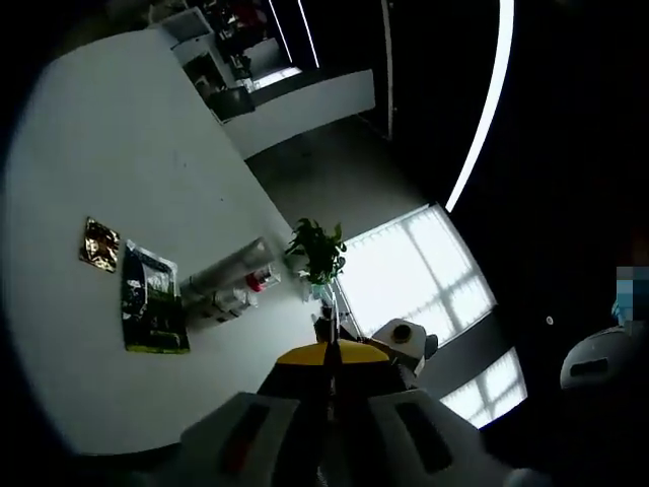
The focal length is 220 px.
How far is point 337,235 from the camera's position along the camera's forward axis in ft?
4.244

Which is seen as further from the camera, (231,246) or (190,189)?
(231,246)

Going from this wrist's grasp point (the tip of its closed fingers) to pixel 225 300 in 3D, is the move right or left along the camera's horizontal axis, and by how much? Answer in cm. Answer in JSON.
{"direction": "left", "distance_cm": 14.5}

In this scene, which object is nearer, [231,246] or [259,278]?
[259,278]

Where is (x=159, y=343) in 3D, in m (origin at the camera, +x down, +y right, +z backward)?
(0.136, -0.230, -0.200)

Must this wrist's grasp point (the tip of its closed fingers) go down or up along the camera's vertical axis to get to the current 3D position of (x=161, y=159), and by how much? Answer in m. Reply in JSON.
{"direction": "up", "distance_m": 0.242}

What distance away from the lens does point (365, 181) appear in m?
3.137

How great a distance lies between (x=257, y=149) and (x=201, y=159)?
261.8 cm

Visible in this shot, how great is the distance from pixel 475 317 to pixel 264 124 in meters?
3.811

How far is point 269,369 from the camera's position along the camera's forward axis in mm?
454

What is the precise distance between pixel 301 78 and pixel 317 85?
0.373 meters

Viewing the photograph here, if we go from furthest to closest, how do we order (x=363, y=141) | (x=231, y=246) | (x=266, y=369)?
1. (x=363, y=141)
2. (x=231, y=246)
3. (x=266, y=369)

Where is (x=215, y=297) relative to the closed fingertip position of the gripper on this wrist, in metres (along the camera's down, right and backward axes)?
(0.028, -0.162, -0.150)

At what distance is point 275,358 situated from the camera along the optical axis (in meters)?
0.518

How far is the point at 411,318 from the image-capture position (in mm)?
2353

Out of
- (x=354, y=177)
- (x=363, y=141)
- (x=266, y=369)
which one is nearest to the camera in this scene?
(x=266, y=369)

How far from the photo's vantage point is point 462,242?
2539 mm

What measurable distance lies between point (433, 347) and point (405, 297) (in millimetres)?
2422

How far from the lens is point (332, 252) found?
1193 mm

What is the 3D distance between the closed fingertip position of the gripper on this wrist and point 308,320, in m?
1.024

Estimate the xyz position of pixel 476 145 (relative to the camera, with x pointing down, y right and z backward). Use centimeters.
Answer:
(-87.7, 131.9, -142.8)

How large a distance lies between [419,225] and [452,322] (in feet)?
4.553

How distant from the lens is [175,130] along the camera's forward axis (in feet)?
1.432

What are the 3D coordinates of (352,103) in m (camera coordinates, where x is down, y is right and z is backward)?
(-2.109, 0.361, -2.726)

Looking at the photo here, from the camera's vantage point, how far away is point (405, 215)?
2.844 meters

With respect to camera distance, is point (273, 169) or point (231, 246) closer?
point (231, 246)

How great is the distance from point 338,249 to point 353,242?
5.133ft
